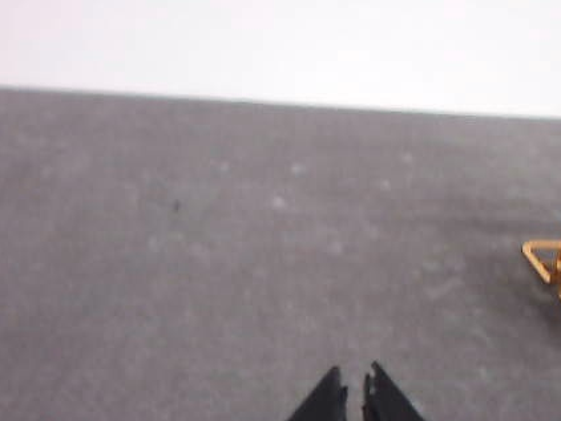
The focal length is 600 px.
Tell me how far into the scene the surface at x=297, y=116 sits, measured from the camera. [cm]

I'd say 67.9 centimetres.

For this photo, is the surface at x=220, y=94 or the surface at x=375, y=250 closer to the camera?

It looks like the surface at x=375, y=250 is nearer.

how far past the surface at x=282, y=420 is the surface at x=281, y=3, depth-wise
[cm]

38.5 centimetres behind.

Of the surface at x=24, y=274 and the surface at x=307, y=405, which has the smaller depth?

The surface at x=307, y=405 is the nearer one.

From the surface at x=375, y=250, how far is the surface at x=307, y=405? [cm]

It comes to 32.1 centimetres.

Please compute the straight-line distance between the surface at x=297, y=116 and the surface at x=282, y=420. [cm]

Roughly 45.0 centimetres in a straight line.

